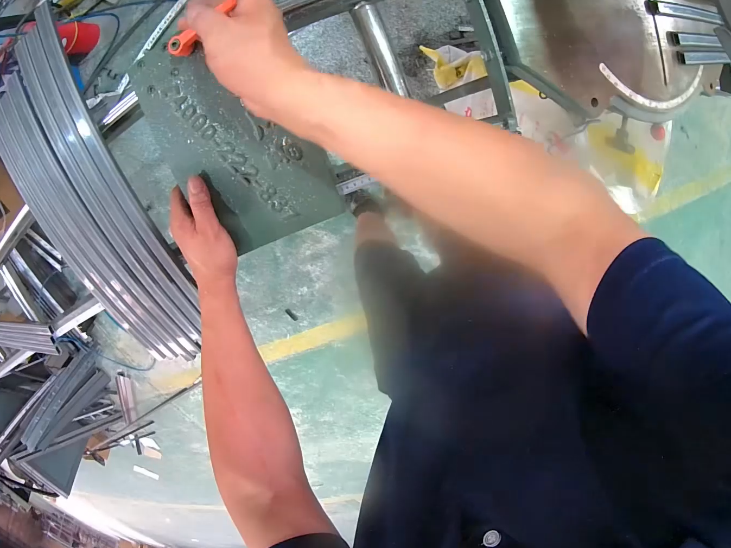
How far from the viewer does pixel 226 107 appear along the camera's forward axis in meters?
0.29

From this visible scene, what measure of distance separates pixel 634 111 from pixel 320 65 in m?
0.89

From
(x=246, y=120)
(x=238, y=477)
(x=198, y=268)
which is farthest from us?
(x=198, y=268)

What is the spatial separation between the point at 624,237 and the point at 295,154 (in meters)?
0.32

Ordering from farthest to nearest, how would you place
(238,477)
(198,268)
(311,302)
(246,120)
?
(311,302)
(198,268)
(246,120)
(238,477)

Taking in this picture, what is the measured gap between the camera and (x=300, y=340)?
1.50 metres

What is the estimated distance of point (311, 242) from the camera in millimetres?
1275

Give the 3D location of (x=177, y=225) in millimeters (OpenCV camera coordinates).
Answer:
(-214, -55, 334)

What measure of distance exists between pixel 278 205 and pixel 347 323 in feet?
4.08

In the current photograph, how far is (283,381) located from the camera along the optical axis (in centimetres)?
163.3

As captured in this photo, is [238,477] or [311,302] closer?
[238,477]

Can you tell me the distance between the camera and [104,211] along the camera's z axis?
356 mm

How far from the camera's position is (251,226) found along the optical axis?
1.203 ft

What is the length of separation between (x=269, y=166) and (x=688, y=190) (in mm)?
2331

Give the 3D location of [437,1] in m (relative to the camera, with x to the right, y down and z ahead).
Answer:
(0.087, -0.344, 0.310)

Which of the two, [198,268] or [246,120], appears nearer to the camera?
[246,120]

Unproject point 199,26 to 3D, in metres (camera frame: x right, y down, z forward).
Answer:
(-0.123, -0.179, 0.171)

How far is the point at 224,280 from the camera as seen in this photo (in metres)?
0.36

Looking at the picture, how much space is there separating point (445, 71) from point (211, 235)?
0.34 m

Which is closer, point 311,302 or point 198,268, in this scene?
point 198,268

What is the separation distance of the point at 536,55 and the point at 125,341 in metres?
1.98

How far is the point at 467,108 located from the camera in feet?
3.04

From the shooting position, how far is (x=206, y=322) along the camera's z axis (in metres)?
0.34
